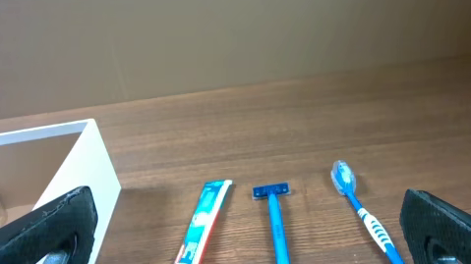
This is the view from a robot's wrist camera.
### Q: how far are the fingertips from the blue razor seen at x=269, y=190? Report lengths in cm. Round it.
27 centimeters

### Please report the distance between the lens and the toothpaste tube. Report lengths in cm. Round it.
36 centimeters

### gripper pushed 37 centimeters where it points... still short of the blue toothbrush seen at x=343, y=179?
no

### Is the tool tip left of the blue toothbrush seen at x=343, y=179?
yes

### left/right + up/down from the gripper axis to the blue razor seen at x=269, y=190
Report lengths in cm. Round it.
right by 1 centimeter / down by 18 centimeters

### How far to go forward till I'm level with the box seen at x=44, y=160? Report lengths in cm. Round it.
22 centimeters

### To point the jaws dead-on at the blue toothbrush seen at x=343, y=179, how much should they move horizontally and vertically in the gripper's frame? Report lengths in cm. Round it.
right by 9 centimeters / down by 16 centimeters

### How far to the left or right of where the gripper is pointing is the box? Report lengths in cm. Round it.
left by 24 centimeters

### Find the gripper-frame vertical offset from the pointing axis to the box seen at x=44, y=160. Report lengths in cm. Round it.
down by 16 centimeters

